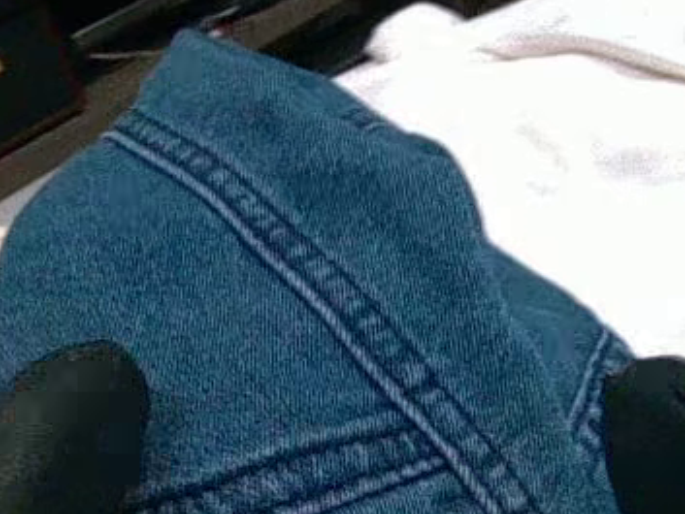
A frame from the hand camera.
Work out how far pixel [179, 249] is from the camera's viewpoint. 129 mm.
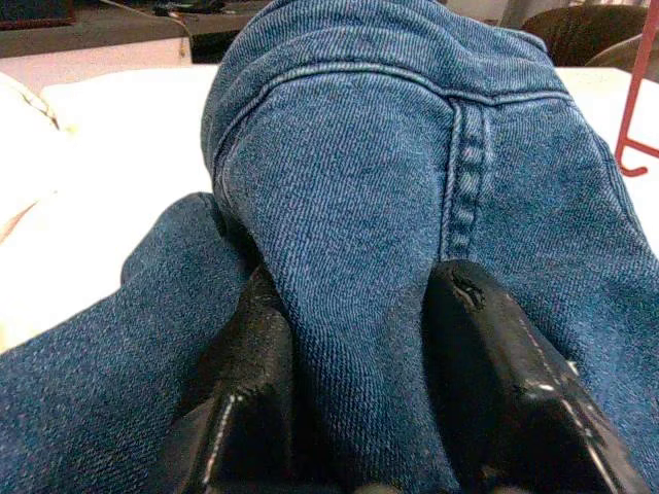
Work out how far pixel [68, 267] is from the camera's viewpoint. 176 mm.
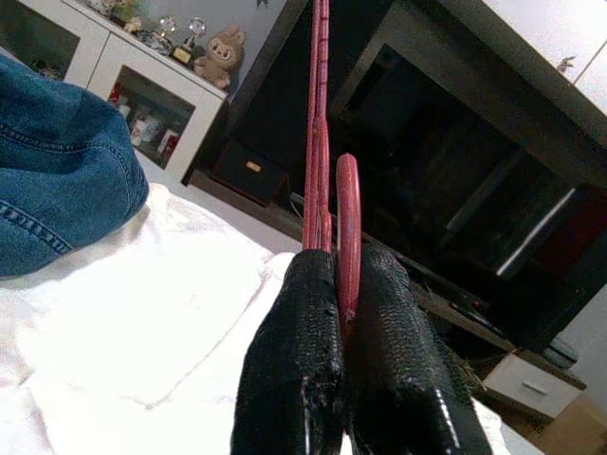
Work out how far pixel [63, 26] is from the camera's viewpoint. 1099 mm.
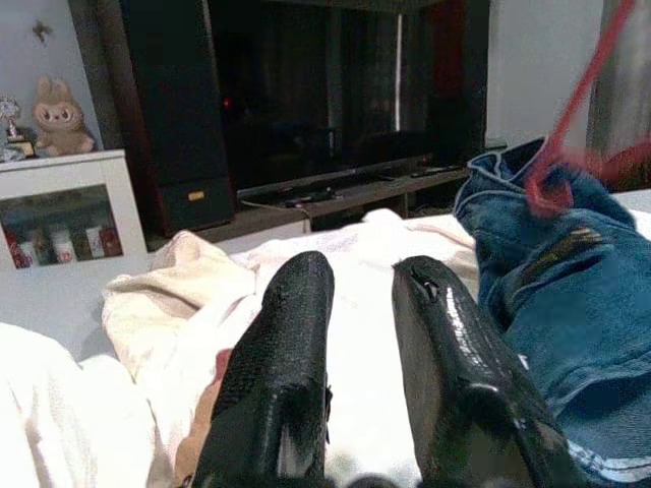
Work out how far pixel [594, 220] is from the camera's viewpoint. 225 mm.
